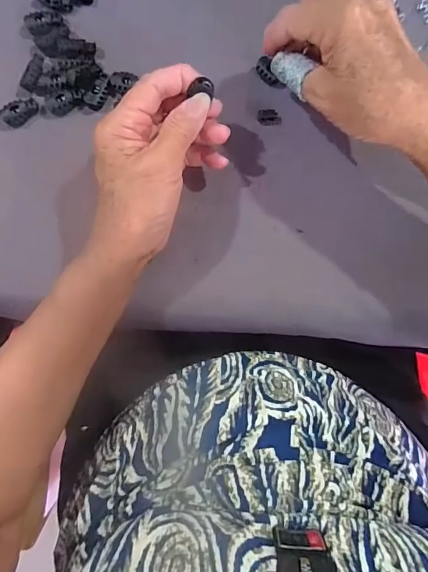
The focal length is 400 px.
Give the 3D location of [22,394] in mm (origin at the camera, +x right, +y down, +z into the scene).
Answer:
(-123, 69, 266)

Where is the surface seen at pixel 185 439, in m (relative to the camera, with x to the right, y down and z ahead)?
(-0.020, 0.110, 0.295)

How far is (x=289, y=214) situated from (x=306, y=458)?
0.176 m

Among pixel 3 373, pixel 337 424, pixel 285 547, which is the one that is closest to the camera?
pixel 285 547

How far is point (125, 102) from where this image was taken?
250mm

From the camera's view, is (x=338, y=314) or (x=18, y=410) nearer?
(x=18, y=410)

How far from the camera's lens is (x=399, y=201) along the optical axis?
0.316 metres

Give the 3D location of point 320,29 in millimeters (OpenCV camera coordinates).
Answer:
(65, -156, 235)

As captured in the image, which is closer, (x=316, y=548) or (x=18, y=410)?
(x=316, y=548)

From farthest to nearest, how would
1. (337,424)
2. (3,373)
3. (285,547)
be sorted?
(337,424) → (3,373) → (285,547)

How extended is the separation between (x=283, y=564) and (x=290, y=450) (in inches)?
3.02

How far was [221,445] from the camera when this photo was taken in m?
0.286

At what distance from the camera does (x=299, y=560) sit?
208 mm

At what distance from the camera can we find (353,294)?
0.307m

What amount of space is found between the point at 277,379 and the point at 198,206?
0.492 feet

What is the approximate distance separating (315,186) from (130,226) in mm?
157

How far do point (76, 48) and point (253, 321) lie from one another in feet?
0.846

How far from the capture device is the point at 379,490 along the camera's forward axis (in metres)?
0.267

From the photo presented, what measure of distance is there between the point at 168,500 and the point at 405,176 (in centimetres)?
29.4

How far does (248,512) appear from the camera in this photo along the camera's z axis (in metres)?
0.236

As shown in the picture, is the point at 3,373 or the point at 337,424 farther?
the point at 337,424

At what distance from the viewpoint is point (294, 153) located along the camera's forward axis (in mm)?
317

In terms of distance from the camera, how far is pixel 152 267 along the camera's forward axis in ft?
1.001
